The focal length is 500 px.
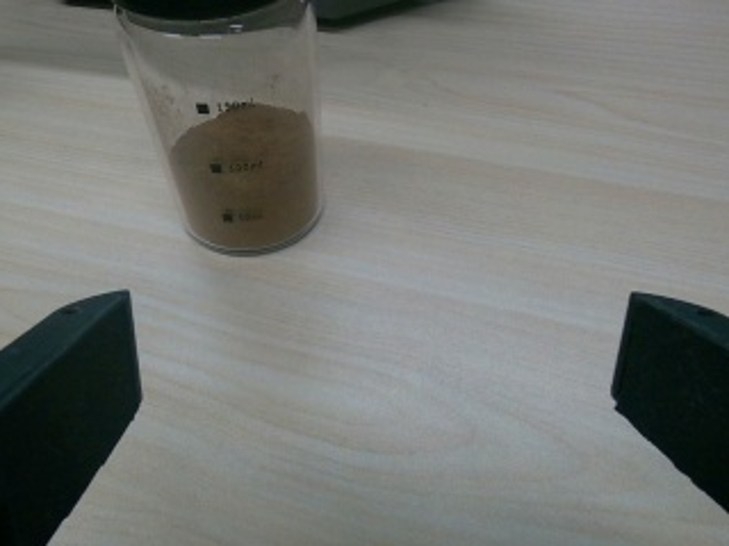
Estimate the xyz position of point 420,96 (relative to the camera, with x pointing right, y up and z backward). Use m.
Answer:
(0.031, 0.099, -0.280)

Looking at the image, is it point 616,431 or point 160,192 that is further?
point 160,192

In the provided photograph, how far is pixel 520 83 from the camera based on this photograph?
0.292 meters

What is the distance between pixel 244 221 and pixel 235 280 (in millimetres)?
24

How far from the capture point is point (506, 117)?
26.9 centimetres

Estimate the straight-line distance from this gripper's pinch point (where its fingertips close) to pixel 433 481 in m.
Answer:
0.065

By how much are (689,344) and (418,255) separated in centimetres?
12.8

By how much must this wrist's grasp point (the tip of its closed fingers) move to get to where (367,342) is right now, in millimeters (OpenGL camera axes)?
(0, -18, -61)

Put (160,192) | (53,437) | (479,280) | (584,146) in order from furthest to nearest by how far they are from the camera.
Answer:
(584,146) > (160,192) > (479,280) > (53,437)

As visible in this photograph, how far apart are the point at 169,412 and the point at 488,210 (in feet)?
0.498

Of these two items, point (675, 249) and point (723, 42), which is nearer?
point (675, 249)

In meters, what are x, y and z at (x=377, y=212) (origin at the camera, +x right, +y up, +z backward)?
(0.005, 0.026, -0.217)

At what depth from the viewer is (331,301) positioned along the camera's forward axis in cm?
18.5

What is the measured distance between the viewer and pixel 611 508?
0.142 m

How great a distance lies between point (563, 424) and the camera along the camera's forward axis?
158 mm

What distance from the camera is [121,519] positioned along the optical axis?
5.22 inches

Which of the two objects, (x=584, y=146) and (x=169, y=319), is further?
(x=584, y=146)

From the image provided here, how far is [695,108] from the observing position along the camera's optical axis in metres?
0.280

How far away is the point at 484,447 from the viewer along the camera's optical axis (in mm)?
152

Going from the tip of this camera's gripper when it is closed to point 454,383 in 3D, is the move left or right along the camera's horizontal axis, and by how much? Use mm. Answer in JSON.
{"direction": "right", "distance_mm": 28}

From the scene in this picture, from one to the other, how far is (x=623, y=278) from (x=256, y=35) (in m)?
0.159

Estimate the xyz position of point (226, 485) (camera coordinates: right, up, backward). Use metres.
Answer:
(-0.040, -0.062, -0.140)

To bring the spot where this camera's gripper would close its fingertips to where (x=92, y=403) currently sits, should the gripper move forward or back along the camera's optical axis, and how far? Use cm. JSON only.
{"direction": "back", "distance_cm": 4.2}

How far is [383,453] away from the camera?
5.86 inches

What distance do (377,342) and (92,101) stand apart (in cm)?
22.2

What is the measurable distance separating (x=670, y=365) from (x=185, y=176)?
152 mm

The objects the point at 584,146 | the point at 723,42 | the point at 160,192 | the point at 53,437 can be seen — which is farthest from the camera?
the point at 723,42
